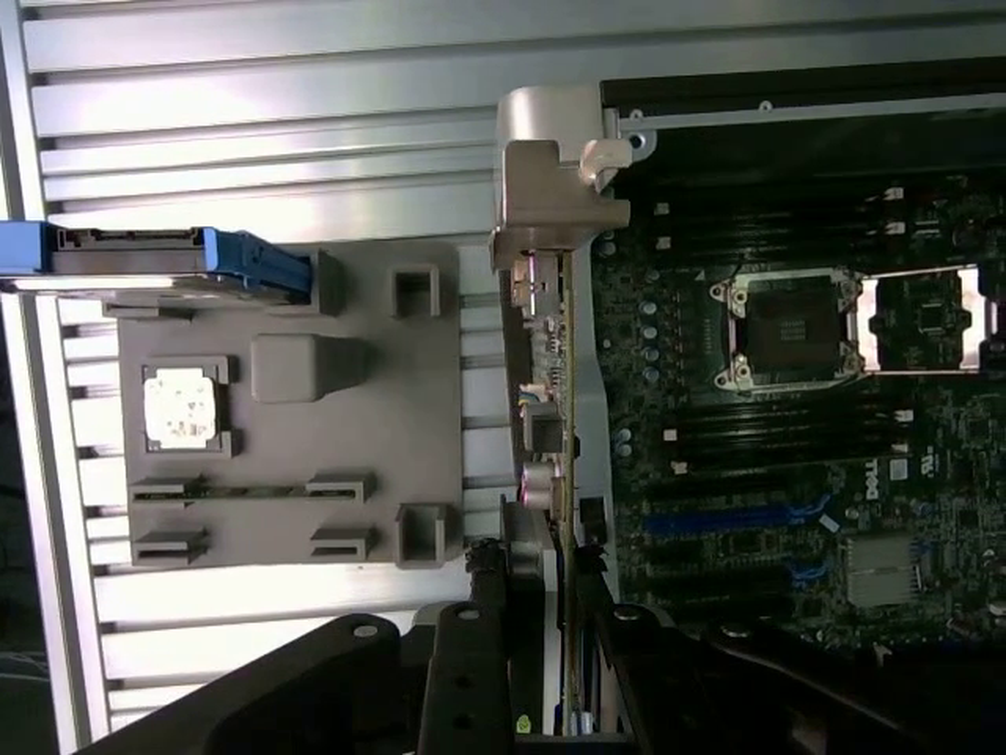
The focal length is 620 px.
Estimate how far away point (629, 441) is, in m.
0.391
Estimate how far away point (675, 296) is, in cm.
38.4
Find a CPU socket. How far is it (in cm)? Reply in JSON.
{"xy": [791, 318], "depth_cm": 38.6}
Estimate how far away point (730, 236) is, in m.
0.382
